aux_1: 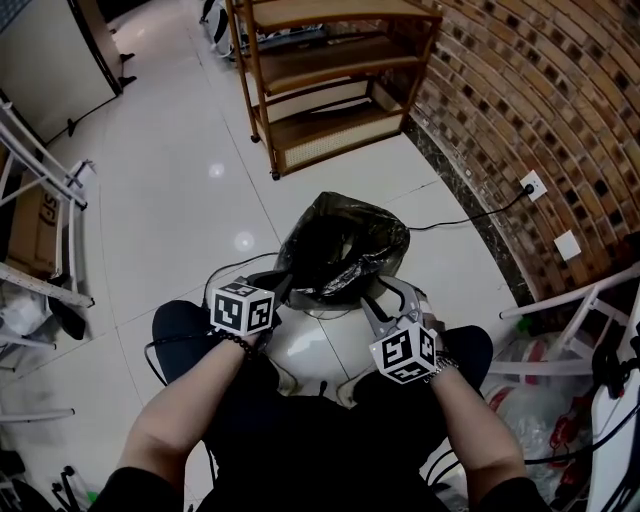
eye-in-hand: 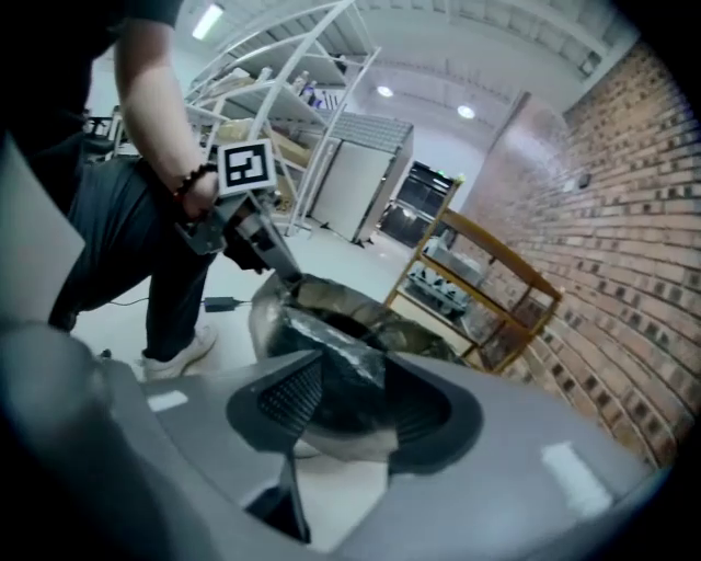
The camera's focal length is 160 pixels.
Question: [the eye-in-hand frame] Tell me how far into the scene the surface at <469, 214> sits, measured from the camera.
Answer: 302cm or so.

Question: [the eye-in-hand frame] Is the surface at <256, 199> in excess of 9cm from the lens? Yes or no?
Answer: yes

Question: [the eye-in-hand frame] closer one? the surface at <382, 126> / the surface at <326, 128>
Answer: The surface at <326, 128> is closest.

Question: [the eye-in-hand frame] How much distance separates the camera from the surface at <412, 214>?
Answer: Depth: 489cm.

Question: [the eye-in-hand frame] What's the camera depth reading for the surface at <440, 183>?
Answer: Depth: 437cm.

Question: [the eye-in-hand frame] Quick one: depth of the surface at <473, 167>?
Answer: It's roughly 370cm from the lens.

